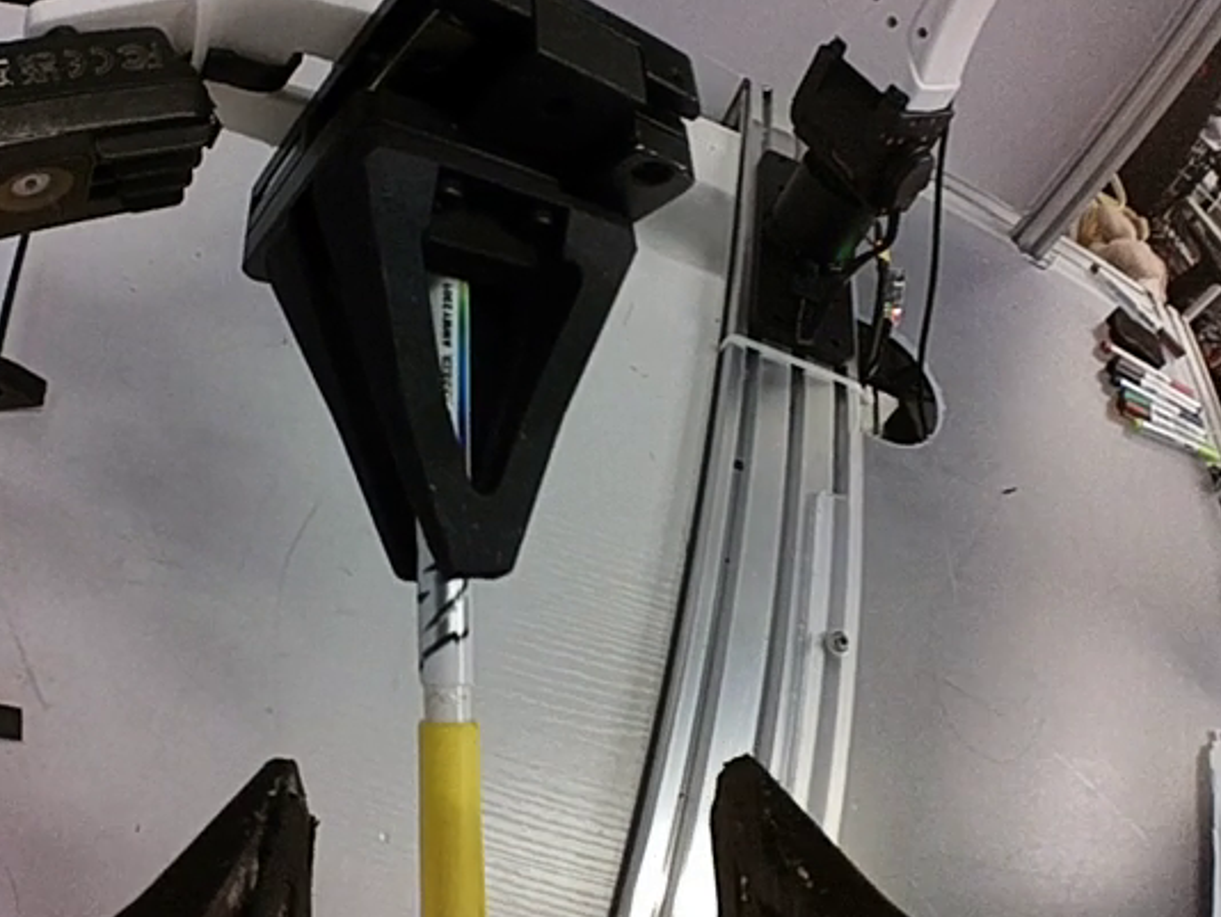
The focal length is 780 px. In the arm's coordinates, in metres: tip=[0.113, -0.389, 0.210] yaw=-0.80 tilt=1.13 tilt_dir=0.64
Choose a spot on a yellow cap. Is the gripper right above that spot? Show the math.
Yellow cap: pixel (451, 817)
Spot straight below the gripper: (464, 825)
Error right in the picture ≈ -0.002 m
Error up in the picture ≈ 0.001 m
Picture right, in the arm's axes = (cos(yaw), sin(yaw)) = (cos(-0.80), sin(-0.80)) = (0.697, -0.717)
Picture up, in the arm's axes = (-sin(yaw), cos(yaw)) = (0.717, 0.697)
Move = error right * picture right + error up * picture up = -0.002 * (0.697, -0.717) + 0.001 * (0.717, 0.697) = (-0.001, 0.002) m
New position = tip + move = (0.113, -0.389) + (-0.001, 0.002) = (0.112, -0.387) m
Length of the move = sqrt((-0.001)^2 + 0.002^2) = 0.002 m
Lined up (within 0.02 m)? 0.002 < 0.02, so yes
